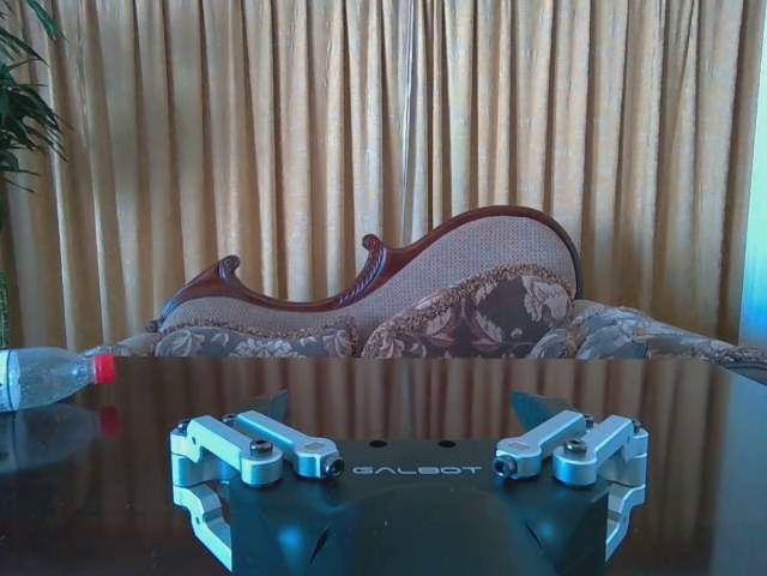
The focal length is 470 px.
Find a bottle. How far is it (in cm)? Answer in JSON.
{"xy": [38, 377], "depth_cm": 46.6}
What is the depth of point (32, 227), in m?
2.356
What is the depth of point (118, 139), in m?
2.309
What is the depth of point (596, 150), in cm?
226.8
